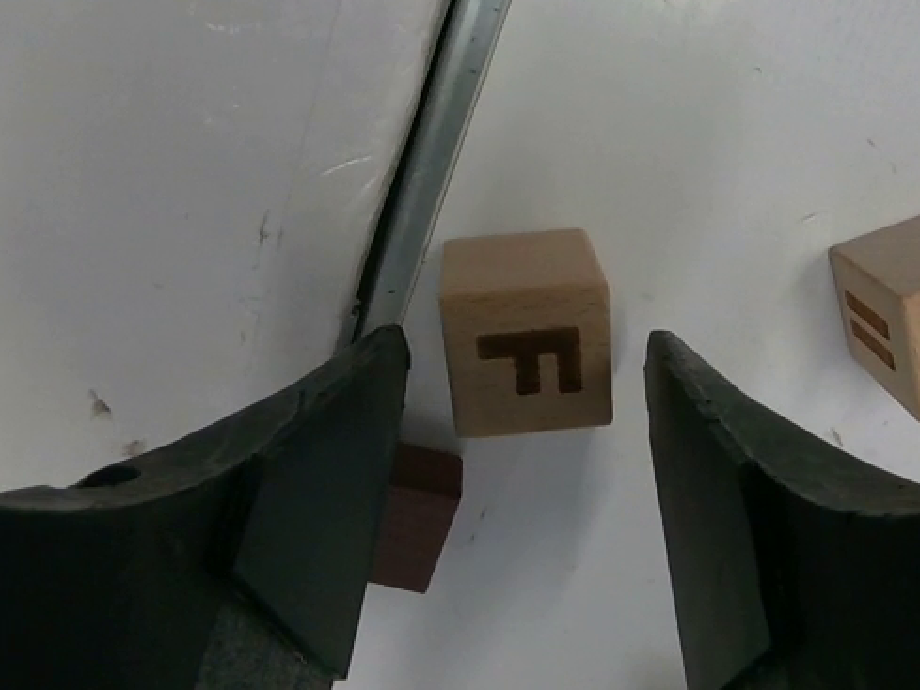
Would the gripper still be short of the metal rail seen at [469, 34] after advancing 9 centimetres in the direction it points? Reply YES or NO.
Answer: NO
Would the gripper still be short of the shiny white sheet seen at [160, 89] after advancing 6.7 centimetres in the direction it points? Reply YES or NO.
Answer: NO
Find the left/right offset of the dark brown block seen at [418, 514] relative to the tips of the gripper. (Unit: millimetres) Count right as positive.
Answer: -23
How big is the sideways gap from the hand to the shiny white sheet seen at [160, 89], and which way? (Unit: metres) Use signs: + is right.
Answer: -0.067
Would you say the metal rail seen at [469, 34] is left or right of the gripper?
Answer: left
